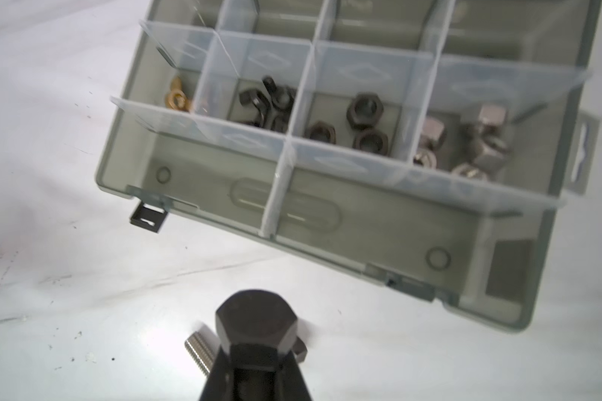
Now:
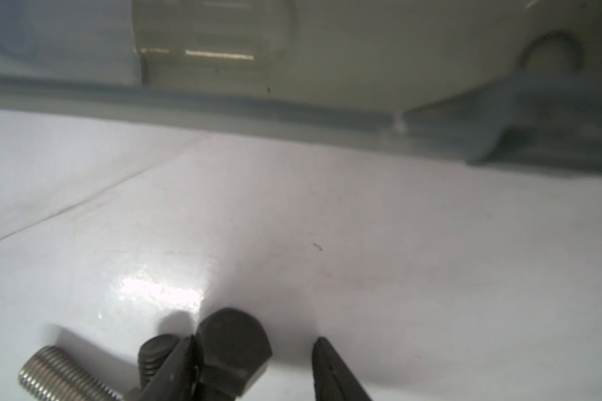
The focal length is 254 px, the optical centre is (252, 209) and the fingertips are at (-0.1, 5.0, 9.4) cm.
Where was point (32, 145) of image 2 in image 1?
[221, 237]
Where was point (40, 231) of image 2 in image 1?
[211, 273]
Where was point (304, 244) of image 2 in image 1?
[333, 309]
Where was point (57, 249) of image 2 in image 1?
[216, 284]
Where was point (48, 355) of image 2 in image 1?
[197, 336]
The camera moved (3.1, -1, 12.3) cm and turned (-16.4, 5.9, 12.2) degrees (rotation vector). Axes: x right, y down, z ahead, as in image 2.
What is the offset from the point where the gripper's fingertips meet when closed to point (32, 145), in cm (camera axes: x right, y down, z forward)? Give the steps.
In image 1: (221, 237)
Lens distortion: small
With the camera's turn undone = (221, 237) rotated by (16.4, -5.9, -12.2) degrees = (193, 173)
Shift in x = 193 - 32 = 161 px
Pixels from centre = 193 - 252 = -59 px
Depth = (focal length × move right - pixels from centre × move ahead) / shift = (254 × 3.1 - (-59) × 12.3) / 161 = (787.4 - (-725.7)) / 161 = 1513.1 / 161 = 9.4 cm
Right of the camera ≈ -8.1 cm
Down from the camera ≈ -2.2 cm
From the fingertips = (right, down, depth) - fingertips = (-8.1, -2.2, 9.4) - (-0.1, 5.0, 9.4) = (-8.0, -7.2, 0.0) cm
Would the fingertips close on that exact spot? no
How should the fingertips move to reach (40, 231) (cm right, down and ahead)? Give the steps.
In image 1: (211, 273)
Lens distortion: small
With the camera's turn undone = (211, 273) rotated by (16.4, -5.9, -12.2) degrees = (192, 210)
Shift in x = 192 - 40 = 152 px
Pixels from centre = 192 - 252 = -60 px
Depth = (focal length × move right - pixels from centre × move ahead) / shift = (254 × 3.1 - (-60) × 12.3) / 152 = (787.4 - (-738)) / 152 = 1525.4 / 152 = 10.0 cm
Right of the camera = (x - centre x) × depth / focal length = (40 - 252) × 10.0 / 254 = -8.3 cm
Down from the camera = (y - centre y) × depth / focal length = (231 - 209) × 10.0 / 254 = 0.9 cm
From the fingertips = (right, down, depth) - fingertips = (-8.3, 0.9, 10.0) - (-0.1, 5.0, 9.4) = (-8.2, -4.1, 0.6) cm
Would the fingertips close on that exact spot? no
